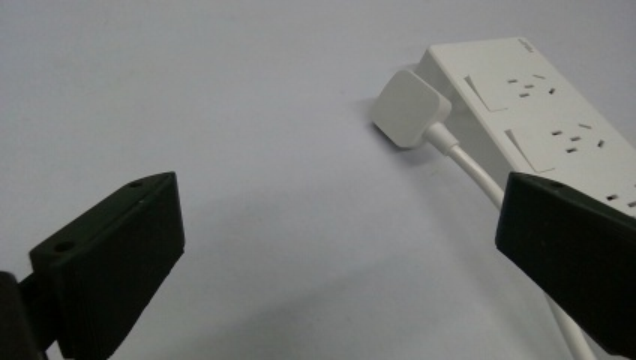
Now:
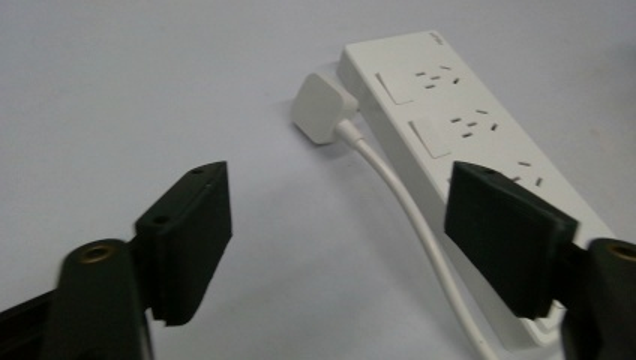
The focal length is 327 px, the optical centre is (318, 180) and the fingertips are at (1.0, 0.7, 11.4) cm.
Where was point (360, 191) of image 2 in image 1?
[448, 203]
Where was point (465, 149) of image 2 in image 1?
[571, 165]
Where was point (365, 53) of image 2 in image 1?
[451, 55]
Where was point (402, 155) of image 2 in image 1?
[496, 166]
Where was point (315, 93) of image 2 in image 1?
[404, 93]
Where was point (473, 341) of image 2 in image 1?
out of view
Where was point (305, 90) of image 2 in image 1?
[391, 89]
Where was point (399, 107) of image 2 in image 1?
[493, 114]
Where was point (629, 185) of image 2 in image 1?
out of view
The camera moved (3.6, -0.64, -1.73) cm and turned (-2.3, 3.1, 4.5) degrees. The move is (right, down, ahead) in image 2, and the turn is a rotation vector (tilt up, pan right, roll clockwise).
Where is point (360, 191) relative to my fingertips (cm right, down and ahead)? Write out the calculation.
Match in image 1: (448, 203)
Lens distortion: small
Corrected for the turn = (448, 203) rotated by (2.3, -3.1, -4.5) degrees = (429, 180)
Disparity in x = 429 - 360 = 69 px
Pixels from centre = 429 - 318 = 111 px
Depth = (focal length · move right - pixels from centre · move ahead) / disparity = (327 · 3.6 - 111 · (-1.73)) / 69 = (1177.2 - (-192.03)) / 69 = 1369.23 / 69 = 19.8 cm
Right of the camera = (x - centre x) · depth / focal length = (360 - 318) · 19.8 / 327 = 2.5 cm
Down from the camera = (y - centre y) · depth / focal length = (191 - 180) · 19.8 / 327 = 0.7 cm
From the fingertips = (right, down, depth) - fingertips = (2.5, 0.7, 19.8) - (1.0, 0.7, 11.4) = (1.5, 0.0, 8.4) cm
Between the fingers? no
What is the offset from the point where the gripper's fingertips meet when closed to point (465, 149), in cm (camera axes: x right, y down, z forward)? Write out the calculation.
Match in image 1: (571, 165)
Lens distortion: small
Corrected for the turn = (571, 165) rotated by (2.3, -3.1, -4.5) degrees = (542, 134)
Disparity in x = 542 - 465 = 77 px
Pixels from centre = 542 - 318 = 224 px
Depth = (focal length · move right - pixels from centre · move ahead) / disparity = (327 · 3.6 - 224 · (-1.73)) / 77 = (1177.2 - (-387.52)) / 77 = 1564.72 / 77 = 20.3 cm
Right of the camera = (x - centre x) · depth / focal length = (465 - 318) · 20.3 / 327 = 9.1 cm
Down from the camera = (y - centre y) · depth / focal length = (149 - 180) · 20.3 / 327 = -1.9 cm
From the fingertips = (right, down, depth) - fingertips = (9.1, -1.9, 20.3) - (1.0, 0.7, 11.4) = (8.1, -2.6, 8.9) cm
Between the fingers? no
